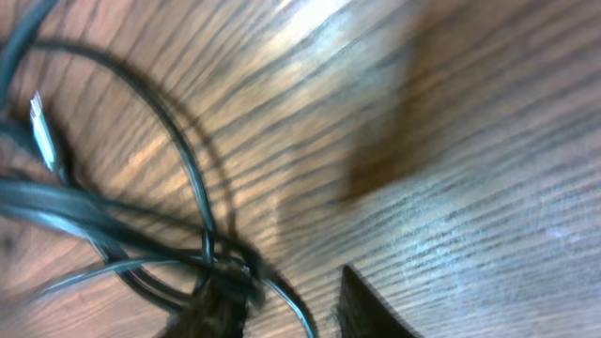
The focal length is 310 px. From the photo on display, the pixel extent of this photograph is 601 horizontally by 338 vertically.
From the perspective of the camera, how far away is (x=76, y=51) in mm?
118

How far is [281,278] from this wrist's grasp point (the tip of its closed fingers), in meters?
0.047

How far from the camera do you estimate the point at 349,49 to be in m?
0.088

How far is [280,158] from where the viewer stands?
0.111 m

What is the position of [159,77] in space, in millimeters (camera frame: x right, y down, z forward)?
(-51, -33, 111)

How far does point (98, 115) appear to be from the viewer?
12.9cm

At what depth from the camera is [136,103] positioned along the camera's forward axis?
12.0cm

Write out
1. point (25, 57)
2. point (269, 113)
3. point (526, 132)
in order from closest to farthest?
point (526, 132) → point (269, 113) → point (25, 57)

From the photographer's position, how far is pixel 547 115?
80mm

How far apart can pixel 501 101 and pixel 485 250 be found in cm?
5.1

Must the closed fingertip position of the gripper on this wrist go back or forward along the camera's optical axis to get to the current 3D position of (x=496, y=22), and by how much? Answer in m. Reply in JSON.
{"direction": "back", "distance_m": 0.020}

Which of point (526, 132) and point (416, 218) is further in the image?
point (416, 218)

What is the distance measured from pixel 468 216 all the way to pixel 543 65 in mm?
48

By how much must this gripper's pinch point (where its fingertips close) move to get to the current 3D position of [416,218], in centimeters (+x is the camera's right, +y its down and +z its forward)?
(4.1, -1.7, 1.0)

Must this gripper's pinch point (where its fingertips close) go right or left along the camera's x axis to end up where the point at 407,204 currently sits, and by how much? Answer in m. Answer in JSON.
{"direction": "right", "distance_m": 0.037}

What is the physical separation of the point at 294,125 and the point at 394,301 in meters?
0.083

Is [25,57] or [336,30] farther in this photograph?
[25,57]

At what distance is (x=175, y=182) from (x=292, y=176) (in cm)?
5.5

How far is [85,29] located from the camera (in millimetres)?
112

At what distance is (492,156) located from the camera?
8.8cm

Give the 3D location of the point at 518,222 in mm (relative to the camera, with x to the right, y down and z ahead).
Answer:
(69, 17, 94)

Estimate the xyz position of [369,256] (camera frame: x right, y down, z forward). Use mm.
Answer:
(28, 35, 118)

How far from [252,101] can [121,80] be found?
5.6cm

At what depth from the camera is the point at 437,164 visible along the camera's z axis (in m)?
0.094

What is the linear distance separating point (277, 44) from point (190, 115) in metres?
0.044

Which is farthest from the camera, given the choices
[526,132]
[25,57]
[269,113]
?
[25,57]
